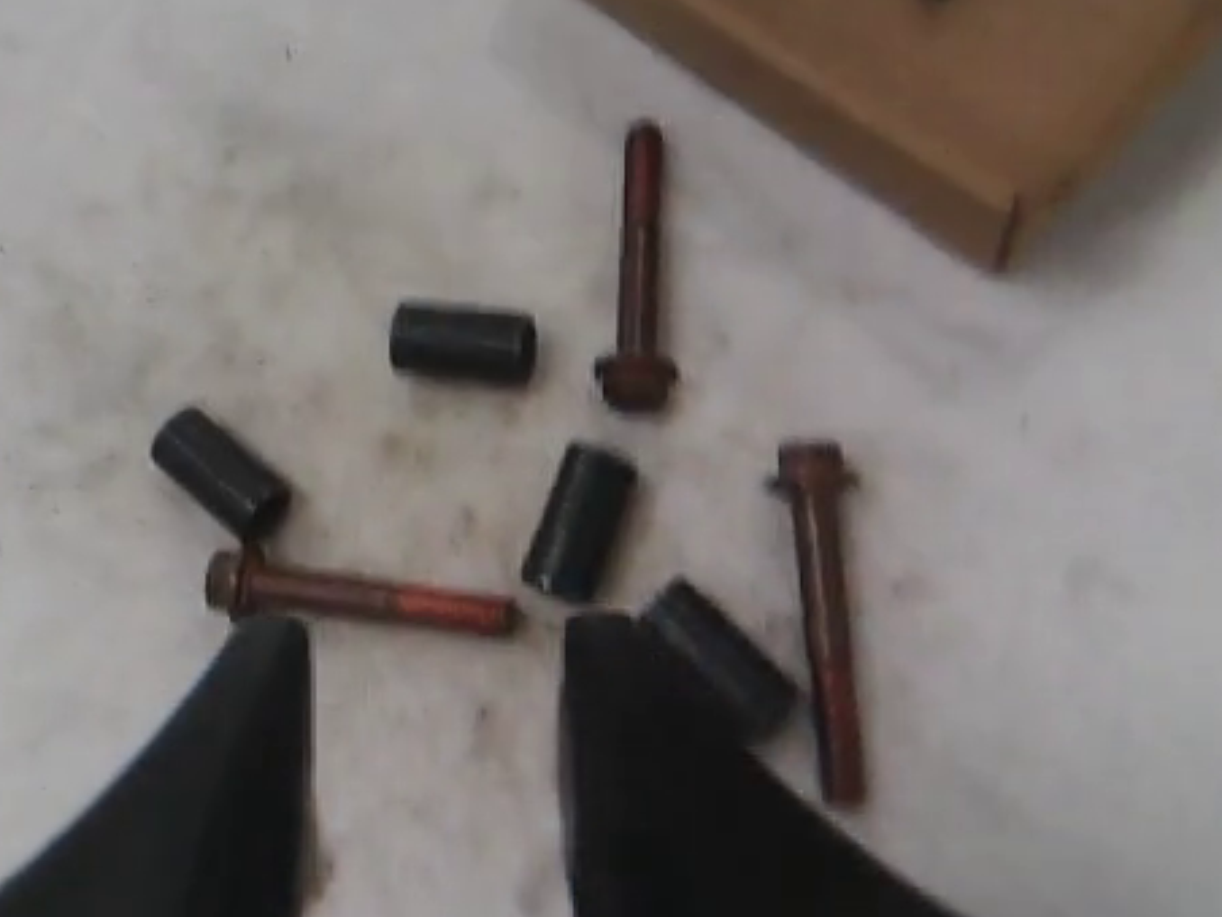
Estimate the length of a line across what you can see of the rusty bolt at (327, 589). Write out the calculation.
Physical span ≈ 7.4 cm
Edges: (206, 581), (511, 602)
Span in pixels = √((511 - 206)² + (602 - 581)²) = 306 px
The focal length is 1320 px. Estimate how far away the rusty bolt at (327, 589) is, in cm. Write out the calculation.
Depth = focal length · physical span / span in pixels = 1320 · 7.4 / 306 = 31.9 cm
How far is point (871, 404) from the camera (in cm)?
30.4
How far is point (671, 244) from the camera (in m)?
0.328
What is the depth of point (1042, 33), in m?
0.320
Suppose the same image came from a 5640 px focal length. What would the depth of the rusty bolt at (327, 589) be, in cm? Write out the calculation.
Depth = focal length · physical span / span in pixels = 5640 · 7.4 / 306 = 136.4 cm
